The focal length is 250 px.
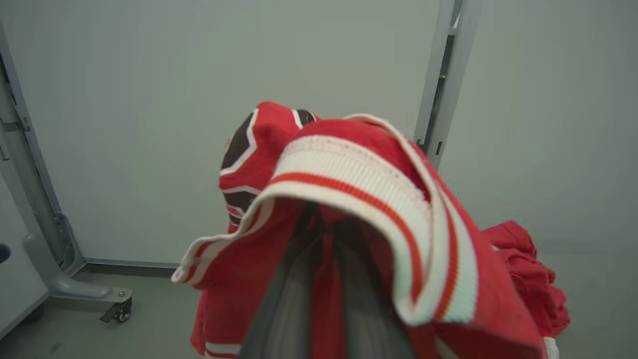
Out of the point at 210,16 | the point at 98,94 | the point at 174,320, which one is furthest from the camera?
the point at 174,320

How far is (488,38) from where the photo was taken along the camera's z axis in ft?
1.72

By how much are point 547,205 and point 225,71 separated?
0.94 meters

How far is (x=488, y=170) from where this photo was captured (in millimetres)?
650

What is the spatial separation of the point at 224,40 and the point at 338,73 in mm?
254

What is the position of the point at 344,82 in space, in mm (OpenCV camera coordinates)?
(61, -224, 563)

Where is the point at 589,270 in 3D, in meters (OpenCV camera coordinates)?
(0.463, 0.154, 0.391)

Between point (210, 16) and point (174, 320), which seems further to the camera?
point (174, 320)

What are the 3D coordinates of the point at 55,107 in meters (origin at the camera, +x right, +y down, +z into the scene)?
(-0.635, -0.174, 0.559)

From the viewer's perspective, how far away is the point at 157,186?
25.51 inches

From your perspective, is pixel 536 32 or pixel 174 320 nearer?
pixel 536 32

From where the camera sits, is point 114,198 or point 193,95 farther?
point 114,198

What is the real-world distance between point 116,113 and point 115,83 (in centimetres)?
7.2

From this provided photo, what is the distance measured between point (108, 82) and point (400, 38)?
0.66m

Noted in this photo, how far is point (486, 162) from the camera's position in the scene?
64.1 cm

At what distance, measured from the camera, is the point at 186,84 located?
1.802 feet

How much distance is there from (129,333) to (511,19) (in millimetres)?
1180

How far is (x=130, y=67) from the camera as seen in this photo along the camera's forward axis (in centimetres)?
52.6

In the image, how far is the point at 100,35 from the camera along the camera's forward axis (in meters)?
0.49

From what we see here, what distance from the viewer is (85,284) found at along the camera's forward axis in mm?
628

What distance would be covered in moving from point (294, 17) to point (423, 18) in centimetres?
27.4

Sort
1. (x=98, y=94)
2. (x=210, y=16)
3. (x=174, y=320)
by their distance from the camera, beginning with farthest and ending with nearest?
1. (x=174, y=320)
2. (x=98, y=94)
3. (x=210, y=16)

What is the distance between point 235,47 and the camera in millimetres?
518
